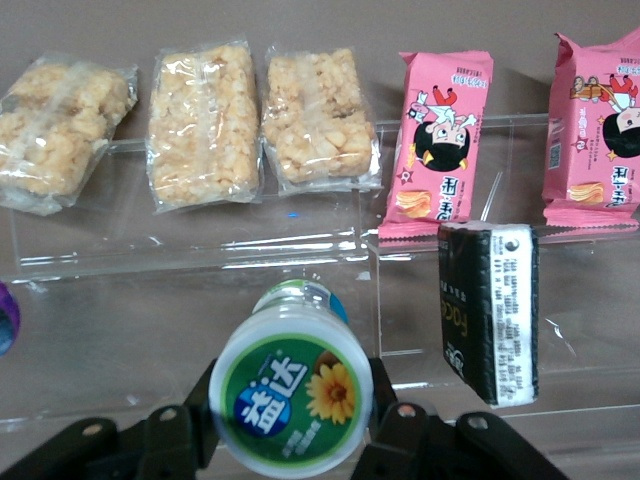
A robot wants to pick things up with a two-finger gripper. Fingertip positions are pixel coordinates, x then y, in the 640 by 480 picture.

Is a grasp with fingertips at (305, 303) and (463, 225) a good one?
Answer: No

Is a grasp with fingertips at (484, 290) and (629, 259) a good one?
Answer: No

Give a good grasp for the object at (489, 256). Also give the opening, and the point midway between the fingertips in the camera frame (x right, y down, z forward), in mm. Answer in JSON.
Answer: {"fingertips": [[407, 288], [547, 294]], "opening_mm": 68, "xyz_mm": [73, 24, 182]}

